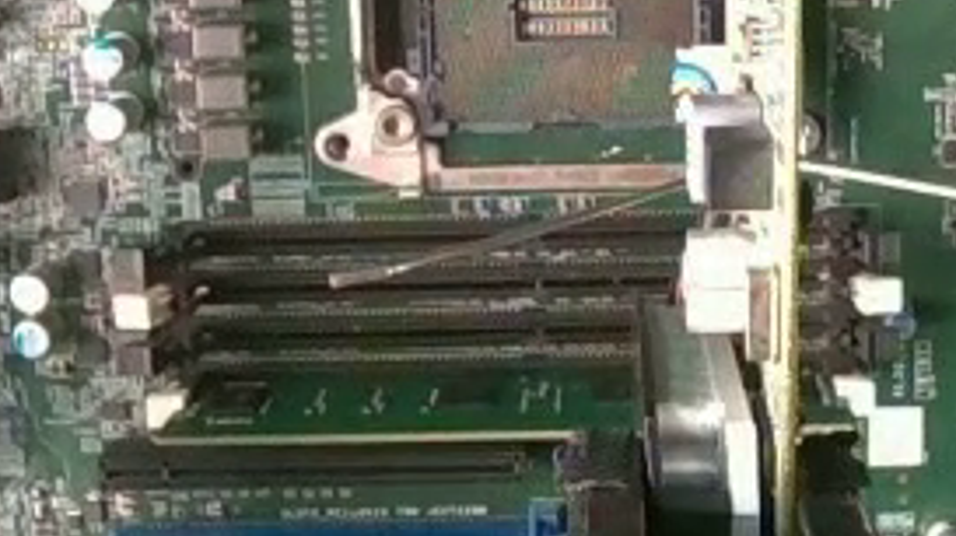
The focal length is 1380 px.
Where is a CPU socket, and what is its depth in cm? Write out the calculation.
Position in the image: (537, 1)
Edge pixels: (355, 3), (712, 3)
Span in pixels = 712 - 355 = 357 px
Physical span ≈ 7.2 cm
Distance from the camera = focal length * physical span / span in pixels = 1380 * 7.2 / 357 = 27.8 cm
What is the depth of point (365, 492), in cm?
29.5
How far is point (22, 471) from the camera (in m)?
0.30
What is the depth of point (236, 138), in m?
0.28
